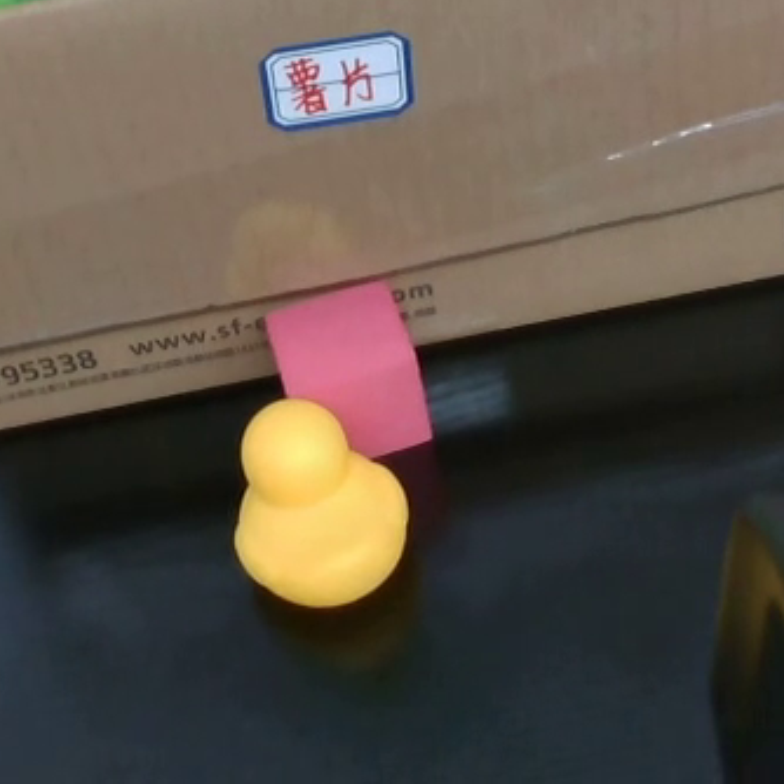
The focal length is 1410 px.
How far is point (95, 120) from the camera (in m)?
0.367
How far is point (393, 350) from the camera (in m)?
0.393
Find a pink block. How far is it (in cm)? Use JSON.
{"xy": [341, 343], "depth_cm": 39.9}
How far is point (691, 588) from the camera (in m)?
0.353
